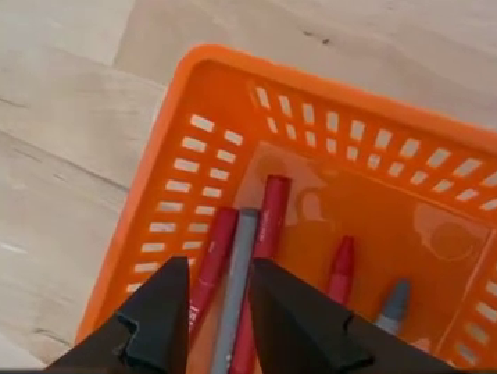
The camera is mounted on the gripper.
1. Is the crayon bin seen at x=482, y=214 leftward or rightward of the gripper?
right
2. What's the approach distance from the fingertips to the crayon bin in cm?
about 3.6cm
